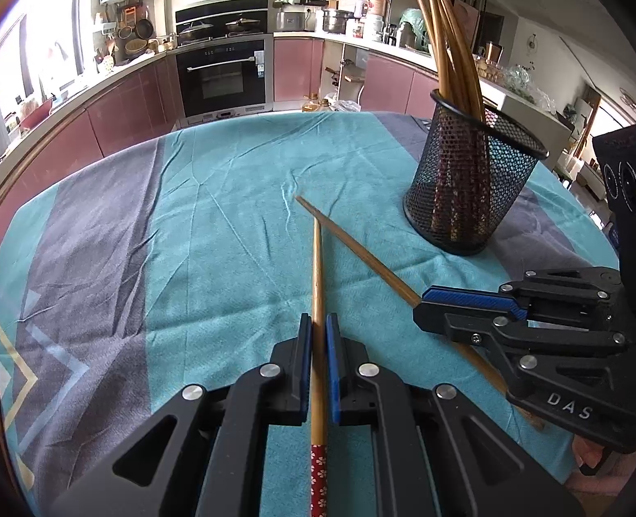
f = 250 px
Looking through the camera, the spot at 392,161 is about 23.0 centimeters away.
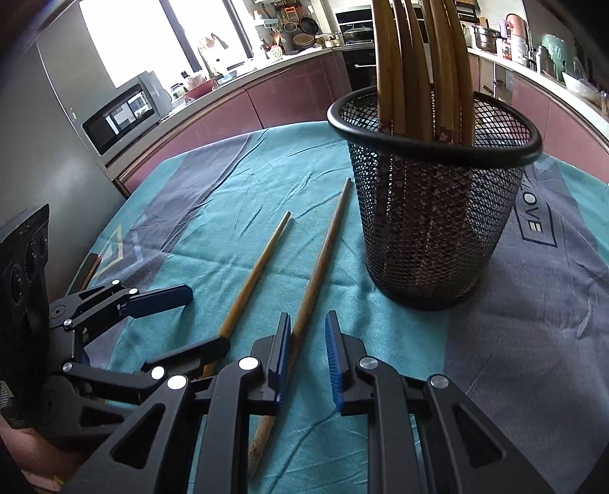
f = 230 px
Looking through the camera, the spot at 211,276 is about 17.8 centimeters away.
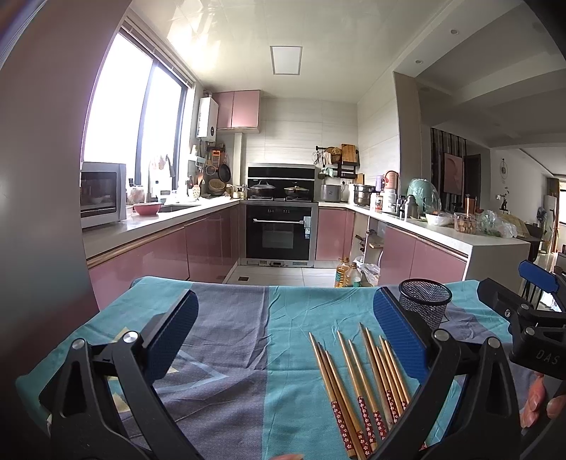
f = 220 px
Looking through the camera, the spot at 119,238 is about 56.4 centimeters away.
